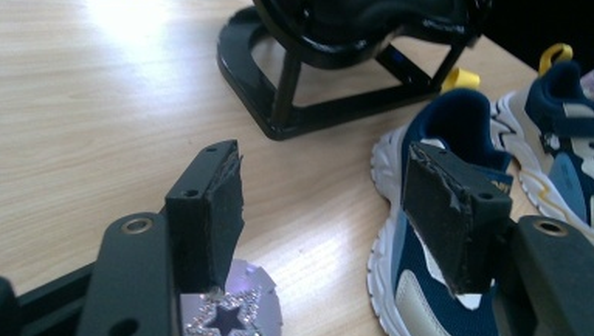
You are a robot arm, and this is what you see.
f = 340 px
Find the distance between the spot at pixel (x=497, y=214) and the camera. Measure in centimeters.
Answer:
7.4 cm
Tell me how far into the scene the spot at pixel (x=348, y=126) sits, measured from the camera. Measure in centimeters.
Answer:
36.7 cm
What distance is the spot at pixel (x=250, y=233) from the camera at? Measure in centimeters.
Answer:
25.7 cm
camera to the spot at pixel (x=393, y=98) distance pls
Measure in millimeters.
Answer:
406 mm
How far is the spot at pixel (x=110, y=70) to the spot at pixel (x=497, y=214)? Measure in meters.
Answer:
0.368 m
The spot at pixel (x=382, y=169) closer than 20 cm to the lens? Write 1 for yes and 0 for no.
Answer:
0
